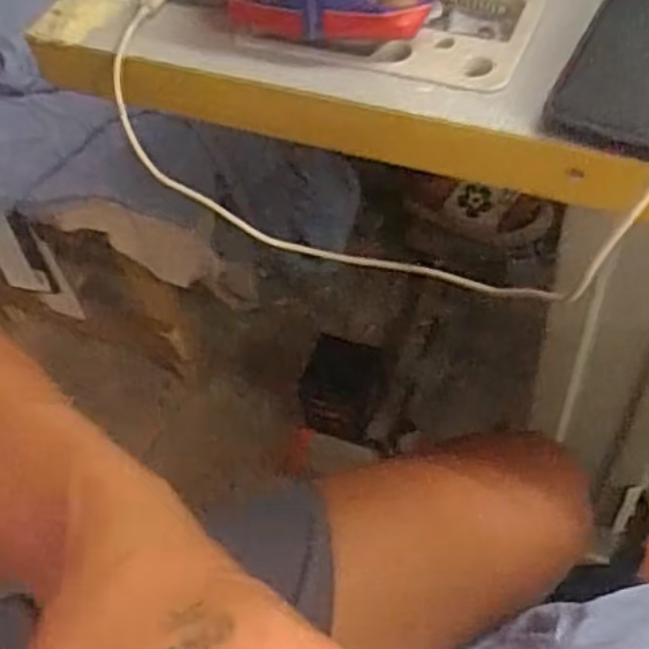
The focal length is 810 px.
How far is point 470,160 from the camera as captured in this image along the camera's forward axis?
39.0 cm

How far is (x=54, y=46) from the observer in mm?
448

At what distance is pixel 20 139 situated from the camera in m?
0.775

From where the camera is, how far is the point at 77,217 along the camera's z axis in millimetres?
780

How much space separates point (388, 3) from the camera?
380mm

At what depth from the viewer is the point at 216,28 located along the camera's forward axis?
1.428 feet

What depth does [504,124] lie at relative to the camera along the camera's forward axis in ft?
1.217

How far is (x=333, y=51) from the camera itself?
41.2cm
